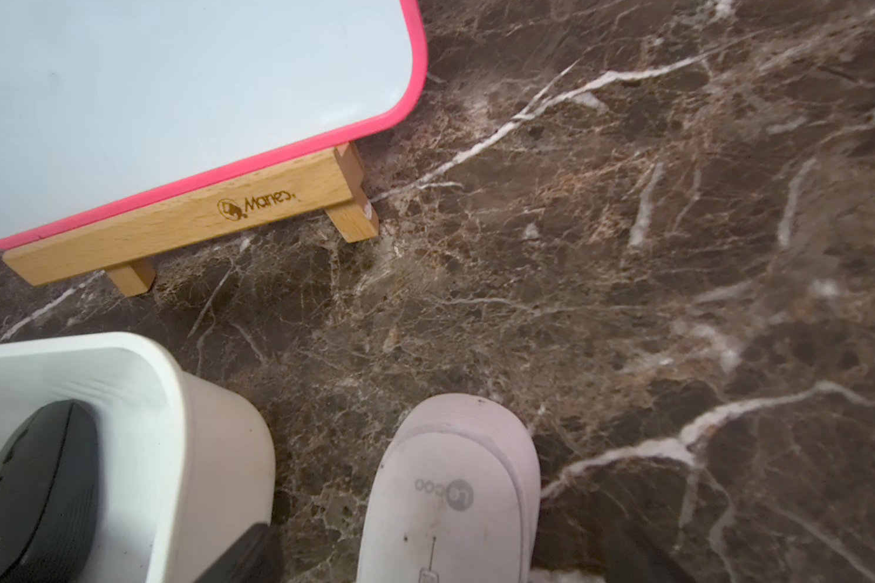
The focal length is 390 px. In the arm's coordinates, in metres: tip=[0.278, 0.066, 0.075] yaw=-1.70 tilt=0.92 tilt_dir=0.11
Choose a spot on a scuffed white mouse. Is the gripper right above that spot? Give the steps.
Scuffed white mouse: pixel (451, 536)
Spot straight below the gripper: (470, 538)
Error right in the picture ≈ -0.006 m
Error up in the picture ≈ 0.000 m
Picture right, in the arm's axes = (cos(yaw), sin(yaw)) = (cos(-1.70), sin(-1.70)) = (-0.129, -0.992)
Picture up, in the arm's axes = (-sin(yaw), cos(yaw)) = (0.992, -0.129)
Move = error right × picture right + error up × picture up = -0.006 × (-0.129, -0.992) + 0.000 × (0.992, -0.129) = (0.001, 0.006) m
New position = tip + move = (0.278, 0.066) + (0.001, 0.006) = (0.279, 0.072) m
Distance to move = √(0.001² + 0.006²) = 0.006 m
Lined up (within 0.02 m)? 0.006 < 0.02, so yes
